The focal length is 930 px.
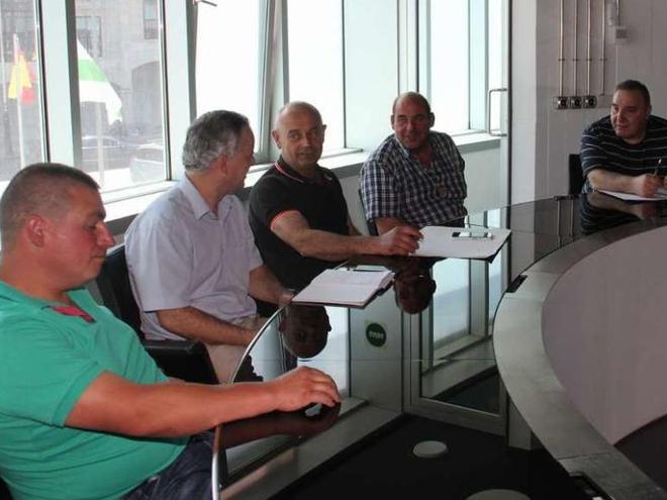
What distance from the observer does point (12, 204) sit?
163 cm

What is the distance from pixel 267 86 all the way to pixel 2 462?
4.71 m

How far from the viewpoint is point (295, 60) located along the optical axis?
6515 millimetres

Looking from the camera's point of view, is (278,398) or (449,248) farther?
(449,248)

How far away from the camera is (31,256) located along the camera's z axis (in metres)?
1.64

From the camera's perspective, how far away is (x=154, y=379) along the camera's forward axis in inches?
75.3

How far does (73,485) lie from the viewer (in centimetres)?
163

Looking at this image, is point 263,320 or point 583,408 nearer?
point 583,408

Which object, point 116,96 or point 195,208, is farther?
point 116,96

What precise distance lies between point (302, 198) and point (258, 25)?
113 inches

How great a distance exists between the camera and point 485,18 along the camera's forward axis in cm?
831

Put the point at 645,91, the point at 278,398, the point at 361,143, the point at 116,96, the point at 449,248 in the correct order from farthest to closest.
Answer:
the point at 361,143, the point at 116,96, the point at 645,91, the point at 449,248, the point at 278,398

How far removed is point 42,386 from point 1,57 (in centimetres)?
314

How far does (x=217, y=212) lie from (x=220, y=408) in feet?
4.56

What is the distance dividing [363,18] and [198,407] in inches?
225

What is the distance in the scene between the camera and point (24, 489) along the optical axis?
1626 millimetres

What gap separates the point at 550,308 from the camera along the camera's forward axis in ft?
7.09

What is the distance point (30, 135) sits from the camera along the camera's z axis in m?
4.42

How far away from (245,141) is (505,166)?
321cm

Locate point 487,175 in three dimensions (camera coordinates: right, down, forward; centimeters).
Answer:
(133, -65, 806)

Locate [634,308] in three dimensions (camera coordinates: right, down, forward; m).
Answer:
(0.90, 0.18, 2.79)

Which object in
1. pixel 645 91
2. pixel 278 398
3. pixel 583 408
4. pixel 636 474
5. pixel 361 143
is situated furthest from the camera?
pixel 361 143

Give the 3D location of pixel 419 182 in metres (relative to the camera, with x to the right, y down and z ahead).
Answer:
(0.36, -0.28, 3.89)
